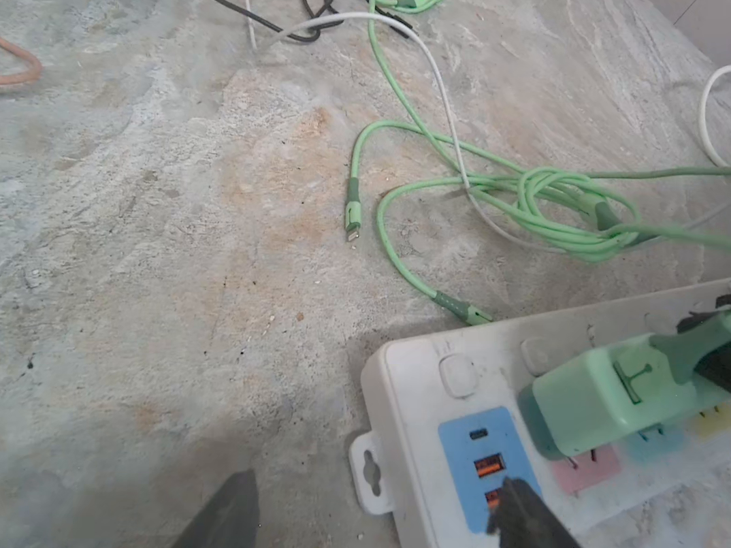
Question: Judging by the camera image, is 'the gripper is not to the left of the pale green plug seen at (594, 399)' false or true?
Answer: false

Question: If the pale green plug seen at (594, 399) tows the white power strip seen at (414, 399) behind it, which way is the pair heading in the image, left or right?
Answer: right

